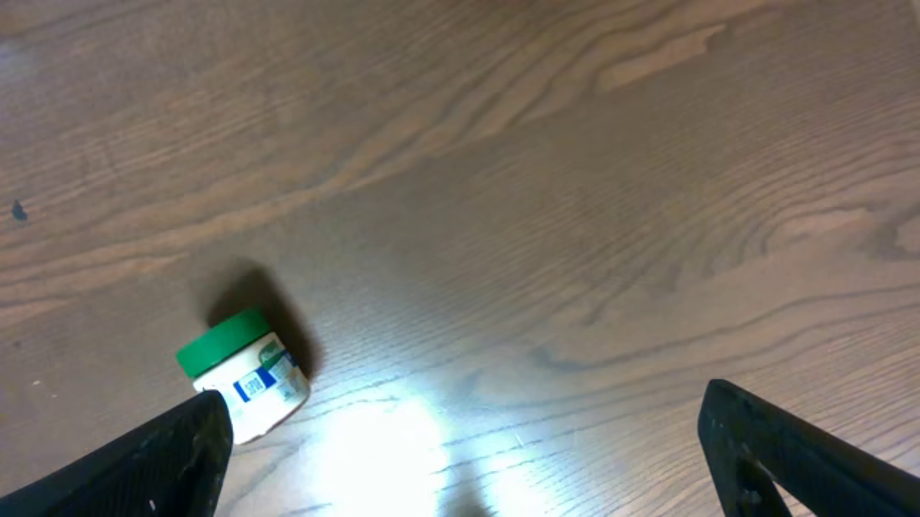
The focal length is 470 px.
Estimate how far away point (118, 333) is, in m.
0.39
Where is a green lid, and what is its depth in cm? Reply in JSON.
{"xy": [199, 356], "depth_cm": 32.5}
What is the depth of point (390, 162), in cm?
38.5
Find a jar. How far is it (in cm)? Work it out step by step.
Position in the image: (237, 364)
Opposite edges: (213, 329), (279, 423)
Span in the image = sqrt((279 - 213)**2 + (423 - 329)**2) = 115 px
Actual span ~ 8.2 cm
Depth = focal length * actual span / span in the image = 470 * 8.2 / 115 = 33.5 cm
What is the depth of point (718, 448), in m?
0.09
